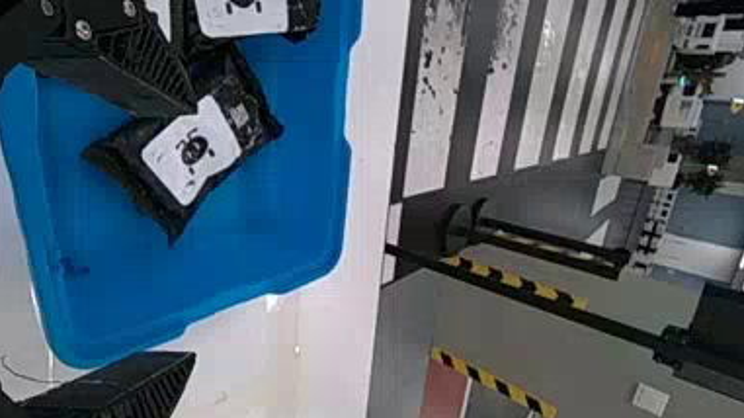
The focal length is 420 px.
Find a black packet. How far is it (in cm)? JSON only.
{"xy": [170, 159], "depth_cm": 29.4}
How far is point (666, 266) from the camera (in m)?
9.76
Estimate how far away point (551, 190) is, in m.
4.06
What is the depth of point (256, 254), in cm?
37.2
